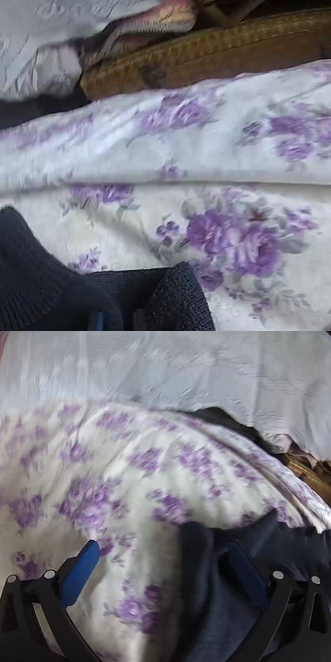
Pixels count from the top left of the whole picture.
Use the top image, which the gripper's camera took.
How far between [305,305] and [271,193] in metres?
0.049

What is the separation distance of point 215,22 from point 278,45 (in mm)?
84

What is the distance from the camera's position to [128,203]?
15.1cm

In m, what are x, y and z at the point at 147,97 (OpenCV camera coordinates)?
(-0.011, -0.045, 0.204)

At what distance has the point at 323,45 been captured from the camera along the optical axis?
0.364 metres

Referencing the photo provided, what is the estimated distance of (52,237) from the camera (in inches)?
6.18

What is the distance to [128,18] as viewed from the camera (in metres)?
0.354

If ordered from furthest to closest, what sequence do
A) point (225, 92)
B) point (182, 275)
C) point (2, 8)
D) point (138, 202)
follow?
point (2, 8) → point (225, 92) → point (138, 202) → point (182, 275)

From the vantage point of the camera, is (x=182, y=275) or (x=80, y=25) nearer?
(x=182, y=275)

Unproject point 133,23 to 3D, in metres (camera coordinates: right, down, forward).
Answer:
(-0.033, -0.180, 0.358)

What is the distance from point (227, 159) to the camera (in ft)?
0.449

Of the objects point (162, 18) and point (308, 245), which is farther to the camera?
point (162, 18)

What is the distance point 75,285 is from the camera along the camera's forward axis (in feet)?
0.377

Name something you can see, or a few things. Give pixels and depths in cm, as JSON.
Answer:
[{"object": "ribbed cuff", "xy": [22, 250], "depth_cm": 13.7}, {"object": "woven brown case", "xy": [269, 45], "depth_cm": 36.0}]

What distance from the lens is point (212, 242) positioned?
0.409 feet

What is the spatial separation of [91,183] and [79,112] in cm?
9.3

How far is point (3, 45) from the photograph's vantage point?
352 mm

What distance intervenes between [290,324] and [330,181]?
0.060m
